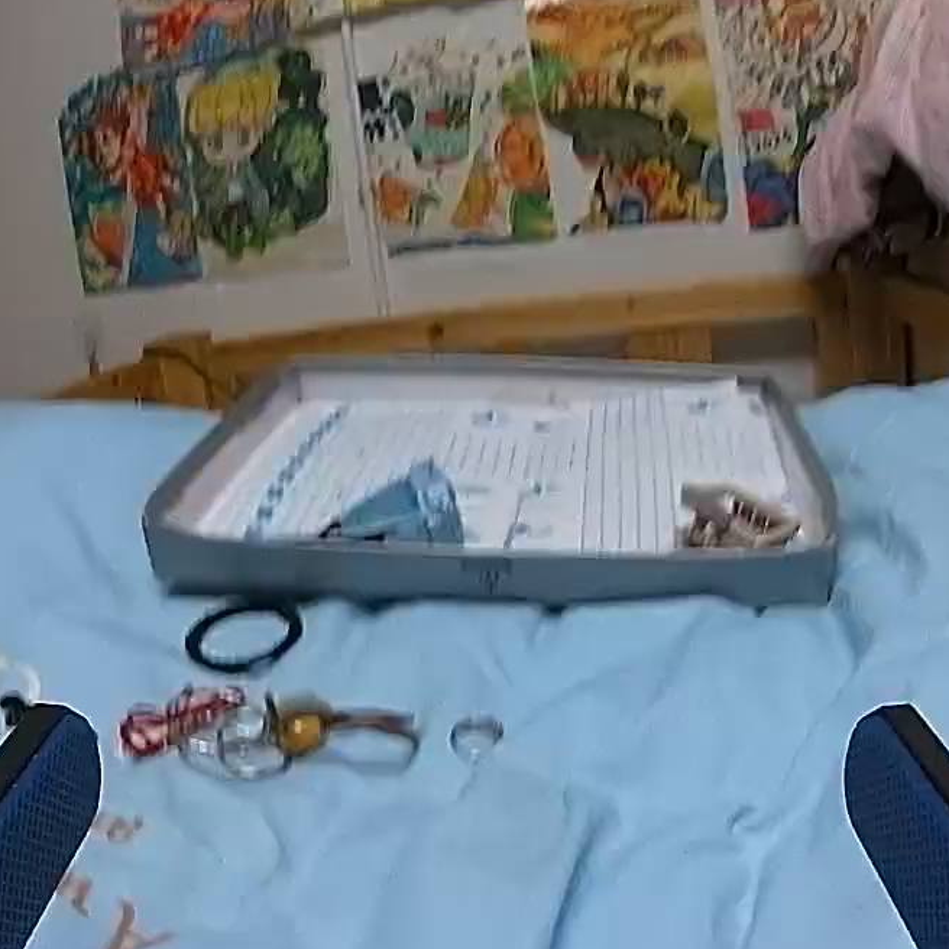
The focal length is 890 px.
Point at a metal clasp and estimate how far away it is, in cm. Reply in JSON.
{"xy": [735, 520], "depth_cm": 41.1}
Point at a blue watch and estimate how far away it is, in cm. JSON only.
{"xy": [405, 504], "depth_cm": 44.8}
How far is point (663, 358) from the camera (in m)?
1.235
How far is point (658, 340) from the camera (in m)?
1.230
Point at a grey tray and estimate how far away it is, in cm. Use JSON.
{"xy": [499, 570], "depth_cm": 40.4}
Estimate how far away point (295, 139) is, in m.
1.300
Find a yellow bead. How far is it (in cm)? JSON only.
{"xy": [304, 735], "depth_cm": 34.7}
